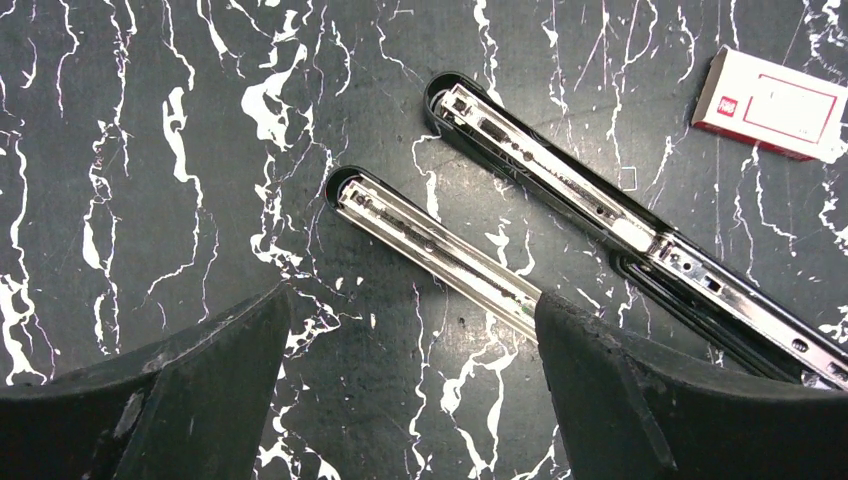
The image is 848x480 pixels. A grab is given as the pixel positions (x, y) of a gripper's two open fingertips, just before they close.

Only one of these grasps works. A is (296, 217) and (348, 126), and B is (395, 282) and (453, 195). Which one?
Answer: B

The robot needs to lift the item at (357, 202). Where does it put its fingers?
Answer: [[414, 281], [459, 213]]

